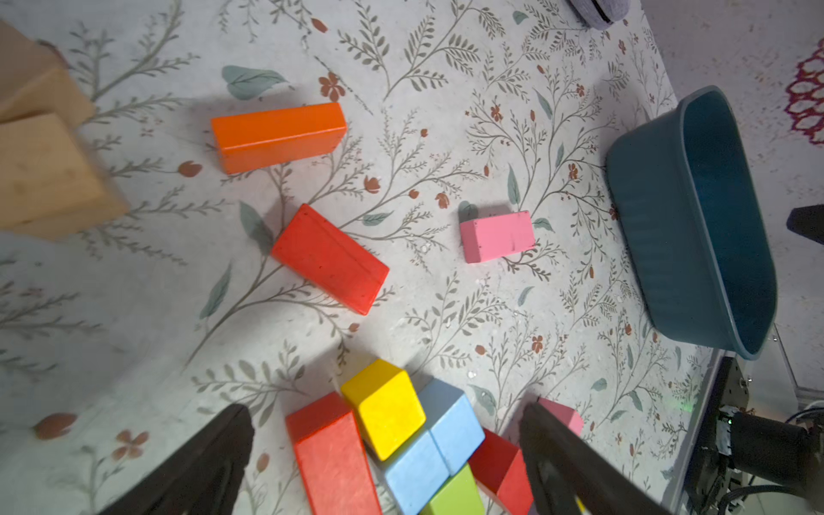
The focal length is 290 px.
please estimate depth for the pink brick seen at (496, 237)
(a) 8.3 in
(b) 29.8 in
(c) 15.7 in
a

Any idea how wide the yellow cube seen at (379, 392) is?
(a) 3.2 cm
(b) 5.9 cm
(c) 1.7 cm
a

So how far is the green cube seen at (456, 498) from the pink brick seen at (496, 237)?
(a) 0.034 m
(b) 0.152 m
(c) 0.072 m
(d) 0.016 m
b

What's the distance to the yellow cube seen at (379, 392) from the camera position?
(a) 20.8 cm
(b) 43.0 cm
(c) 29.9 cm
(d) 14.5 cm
d

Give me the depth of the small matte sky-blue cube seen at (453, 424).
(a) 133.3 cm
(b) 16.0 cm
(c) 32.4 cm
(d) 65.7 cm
b

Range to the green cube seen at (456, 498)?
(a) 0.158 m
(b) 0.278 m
a

